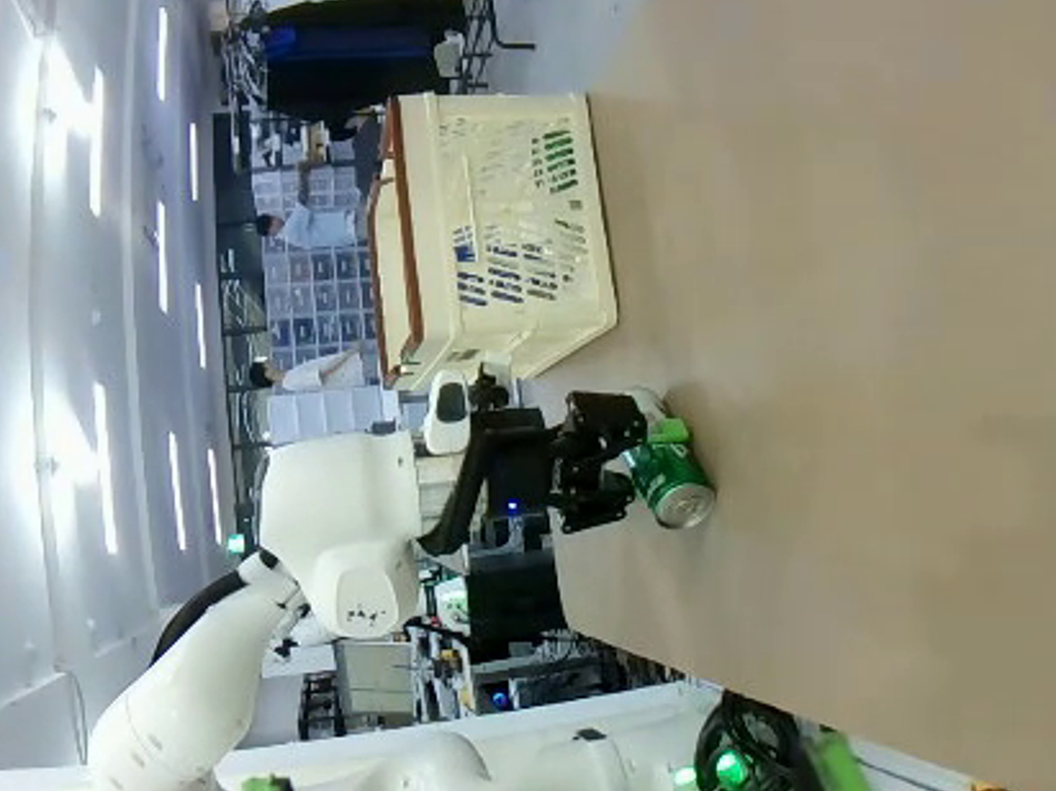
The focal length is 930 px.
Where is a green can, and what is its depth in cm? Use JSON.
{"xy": [666, 476], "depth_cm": 73.7}
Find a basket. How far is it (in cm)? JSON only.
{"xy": [484, 209], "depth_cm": 88.0}
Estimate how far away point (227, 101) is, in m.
5.509
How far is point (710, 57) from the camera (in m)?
0.643
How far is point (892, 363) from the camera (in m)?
0.491
